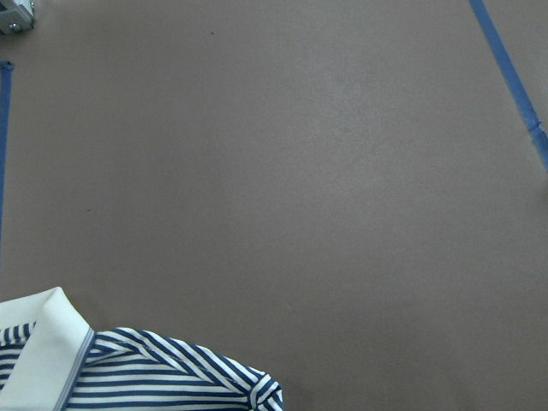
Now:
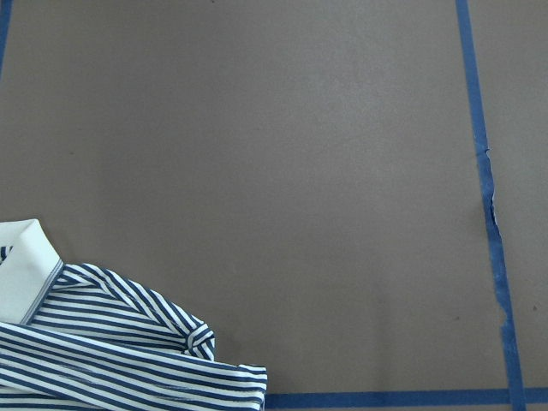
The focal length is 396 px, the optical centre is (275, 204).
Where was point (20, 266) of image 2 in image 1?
[47, 343]
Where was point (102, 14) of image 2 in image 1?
[102, 65]
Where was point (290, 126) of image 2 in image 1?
[318, 138]
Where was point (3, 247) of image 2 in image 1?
[26, 325]
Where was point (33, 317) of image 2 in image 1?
[68, 400]
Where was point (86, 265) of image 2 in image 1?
[120, 329]
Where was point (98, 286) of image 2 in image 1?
[137, 351]
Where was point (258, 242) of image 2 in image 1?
[308, 269]
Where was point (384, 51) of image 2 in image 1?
[400, 46]
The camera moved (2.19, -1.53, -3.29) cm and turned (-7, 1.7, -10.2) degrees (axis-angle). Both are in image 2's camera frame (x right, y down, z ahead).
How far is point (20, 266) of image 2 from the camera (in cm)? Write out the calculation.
Same point in image 1: (47, 343)
Lens distortion: small
Corrected for the turn = (47, 343) rotated by (7, -1.7, 10.2) degrees = (21, 250)
Shift in y = 250 - 266 = -16 px
Pixels from centre = 250 - 204 = 46 px
Depth = (focal length * move down - pixels from centre * move ahead) / shift = (396 * (-1.53) - 46 * (-3.29)) / (-16) = (-605.88 - (-151.34)) / (-16) = -454.54 / (-16) = 28.4 cm
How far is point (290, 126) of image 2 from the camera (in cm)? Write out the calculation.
Same point in image 1: (318, 138)
Lens distortion: small
Corrected for the turn = (318, 138) rotated by (7, -1.7, 10.2) degrees = (323, 95)
Shift in x = 323 - 290 = 33 px
Pixels from centre = 323 - 275 = 48 px
Depth = (focal length * move right - pixels from centre * move ahead) / shift = (396 * 2.19 - 48 * (-3.29)) / 33 = (867.24 - (-157.92)) / 33 = 1025.16 / 33 = 31.1 cm
